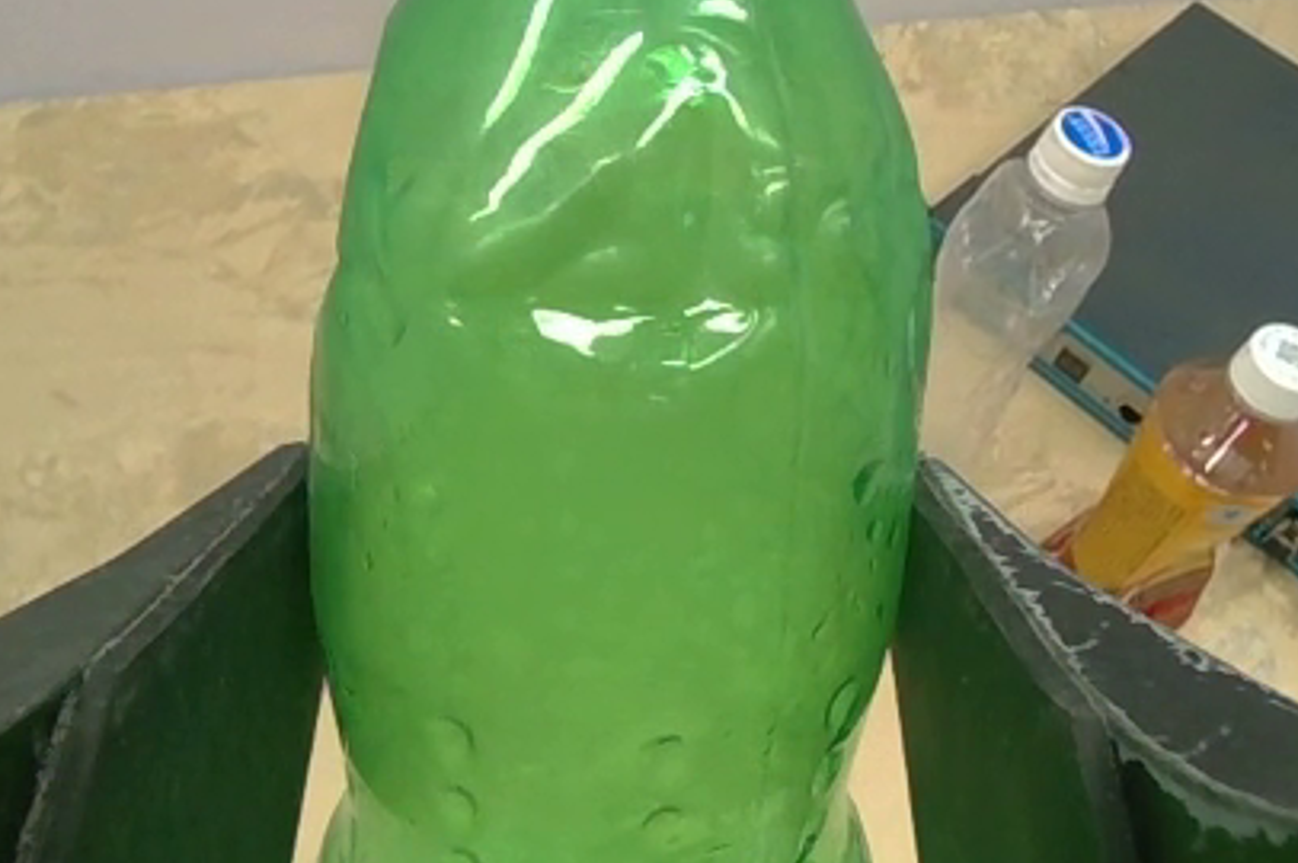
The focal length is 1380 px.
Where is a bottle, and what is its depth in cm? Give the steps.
Pixel: (625, 314)
Opposite edges: (336, 262), (927, 279)
Apparent size = √((927 - 336)² + (279 - 262)²) = 591 px
True size ≈ 5.0 cm
Distance from the camera = focal length · true size / apparent size = 1380 · 5.0 / 591 = 11.7 cm
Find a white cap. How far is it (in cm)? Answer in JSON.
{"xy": [1283, 369], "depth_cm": 47.5}
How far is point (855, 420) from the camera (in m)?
0.12
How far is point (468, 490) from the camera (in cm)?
11.0
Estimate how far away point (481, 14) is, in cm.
11.0
